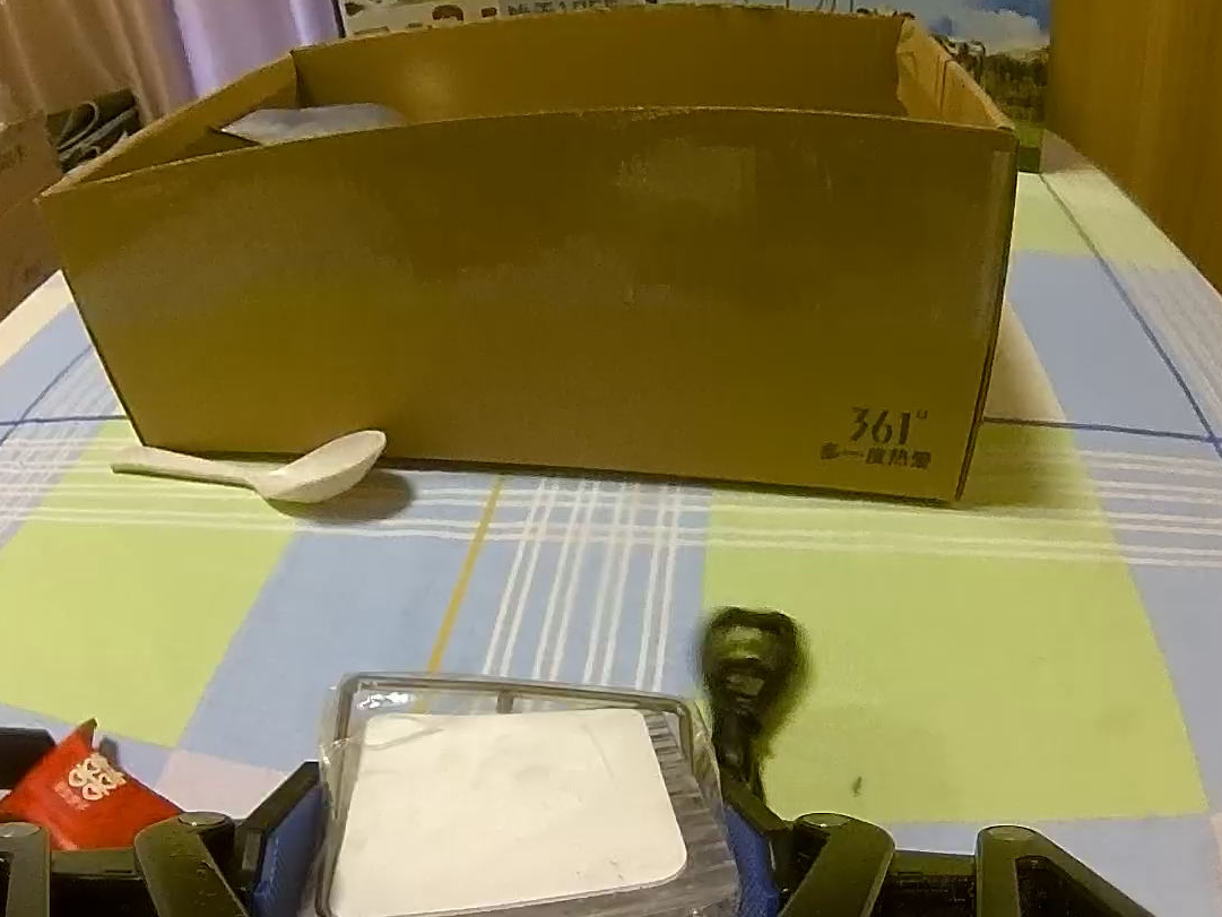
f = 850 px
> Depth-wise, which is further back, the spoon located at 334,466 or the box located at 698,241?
The spoon is the farther one.
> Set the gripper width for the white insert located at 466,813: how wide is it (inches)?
I'd say 1.9 in.
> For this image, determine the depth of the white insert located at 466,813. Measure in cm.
Roughly 12.1 cm.
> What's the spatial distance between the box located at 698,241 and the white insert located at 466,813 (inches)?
Straight line: 6.8 in.
